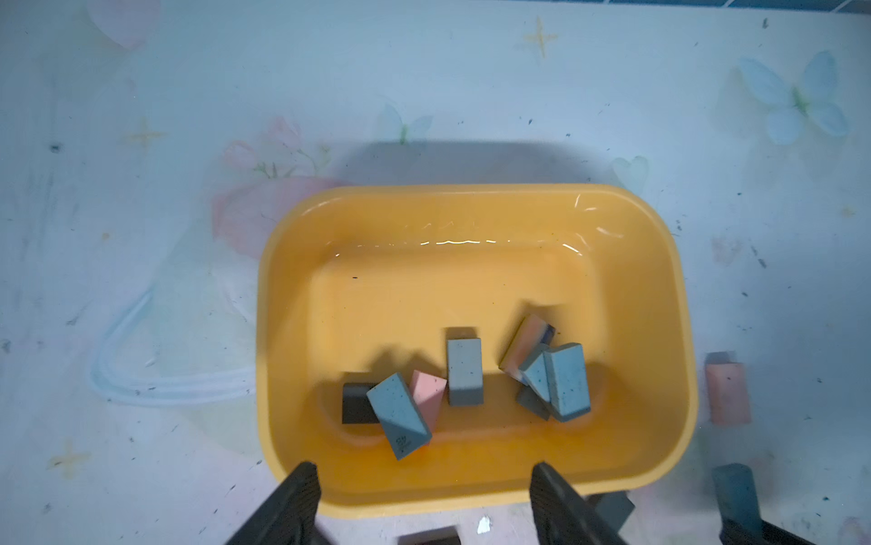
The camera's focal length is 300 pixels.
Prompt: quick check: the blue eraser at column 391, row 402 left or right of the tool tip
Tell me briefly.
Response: Confirmed: left.

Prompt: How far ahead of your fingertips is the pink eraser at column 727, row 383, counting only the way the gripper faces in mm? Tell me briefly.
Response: About 118 mm along the axis.

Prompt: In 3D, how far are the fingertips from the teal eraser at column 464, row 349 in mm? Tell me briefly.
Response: Around 123 mm to the teal eraser at column 464, row 349.

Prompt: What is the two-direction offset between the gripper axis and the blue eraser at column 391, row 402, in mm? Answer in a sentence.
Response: It's 23 mm to the left and 62 mm down in the gripper's frame.

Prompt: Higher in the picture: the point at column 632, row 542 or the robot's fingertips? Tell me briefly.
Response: In the picture, the robot's fingertips appear higher than the point at column 632, row 542.

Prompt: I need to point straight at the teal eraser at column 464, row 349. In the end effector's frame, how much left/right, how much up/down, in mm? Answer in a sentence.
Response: To line the gripper up with the teal eraser at column 464, row 349 in its own frame, it should move 25 mm to the right and 47 mm down.

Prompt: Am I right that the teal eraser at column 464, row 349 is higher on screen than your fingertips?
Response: Yes.

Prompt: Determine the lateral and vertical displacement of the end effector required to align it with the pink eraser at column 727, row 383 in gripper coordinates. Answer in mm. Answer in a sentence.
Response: In gripper coordinates, pointing the fingers straight at the pink eraser at column 727, row 383 calls for a shift of 234 mm to the right and 83 mm down.

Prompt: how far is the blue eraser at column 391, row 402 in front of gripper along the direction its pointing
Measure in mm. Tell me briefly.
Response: 81 mm along the approach axis.

